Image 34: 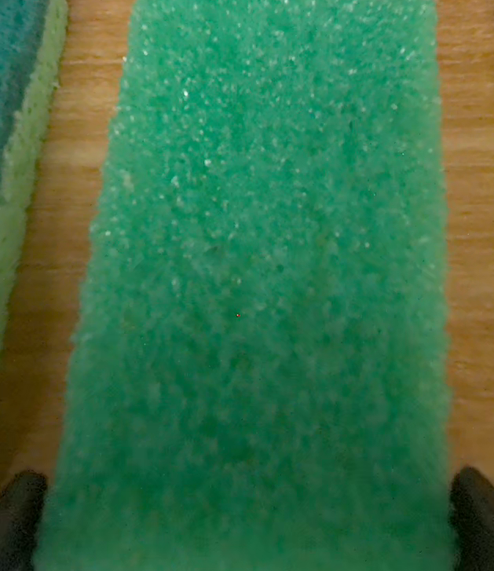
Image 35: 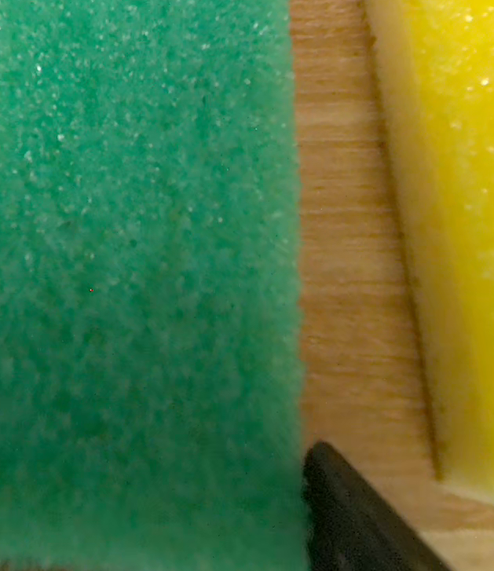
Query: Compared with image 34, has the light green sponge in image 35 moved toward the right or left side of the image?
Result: Left.
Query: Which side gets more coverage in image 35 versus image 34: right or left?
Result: Right.
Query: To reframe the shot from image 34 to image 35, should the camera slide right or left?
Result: Right.
